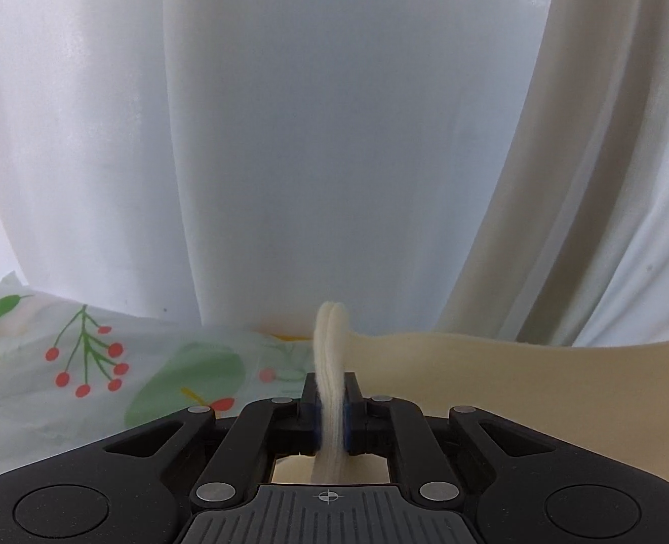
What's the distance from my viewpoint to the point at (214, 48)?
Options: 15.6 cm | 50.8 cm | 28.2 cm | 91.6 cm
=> 15.6 cm
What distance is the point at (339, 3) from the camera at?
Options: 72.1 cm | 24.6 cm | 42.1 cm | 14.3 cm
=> 14.3 cm
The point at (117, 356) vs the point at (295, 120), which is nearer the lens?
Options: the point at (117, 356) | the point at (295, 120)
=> the point at (295, 120)
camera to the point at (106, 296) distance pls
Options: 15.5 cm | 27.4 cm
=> 27.4 cm
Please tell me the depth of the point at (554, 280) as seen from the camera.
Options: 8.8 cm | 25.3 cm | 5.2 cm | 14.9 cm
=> 25.3 cm
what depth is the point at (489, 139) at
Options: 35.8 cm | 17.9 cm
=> 17.9 cm
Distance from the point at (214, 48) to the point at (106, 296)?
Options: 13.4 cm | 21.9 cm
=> 21.9 cm
